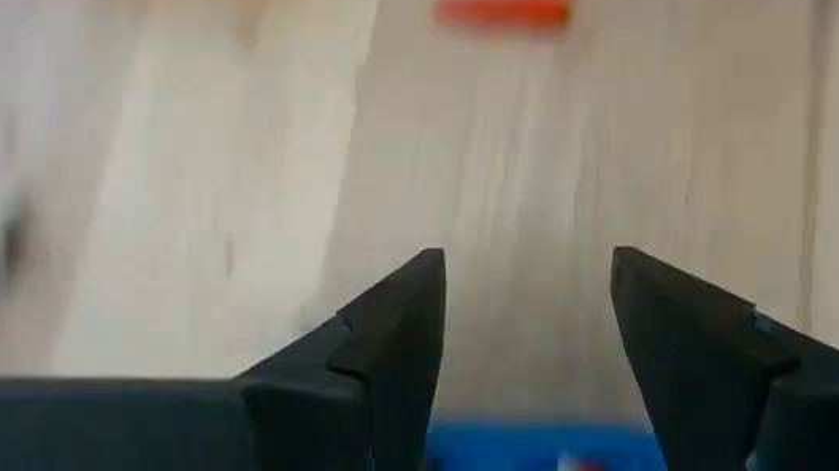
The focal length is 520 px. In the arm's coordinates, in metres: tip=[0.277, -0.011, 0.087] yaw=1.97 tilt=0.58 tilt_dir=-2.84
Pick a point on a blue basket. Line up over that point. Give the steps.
Blue basket: at (566, 440)
Going straight down, the gripper lands at: (493, 292)
Gap right in the picture ≈ 0.015 m
Gap up in the picture ≈ -0.041 m
Picture right, in the arm's axes = (cos(yaw), sin(yaw)) = (cos(1.97), sin(1.97)) = (-0.389, 0.921)
Picture up, in the arm's axes = (-sin(yaw), cos(yaw)) = (-0.921, -0.389)
Move = gap right × picture right + gap up × picture up = 0.015 × (-0.389, 0.921) + (-0.041) × (-0.921, -0.389) = (0.032, 0.030) m
Target = tip + move = (0.277, -0.011) + (0.032, 0.030) = (0.309, 0.019) m
Length of the move = √(0.032² + 0.030²) = 0.044 m
Already lined up (within 0.02 m)? 0.044 ≥ 0.02, so no
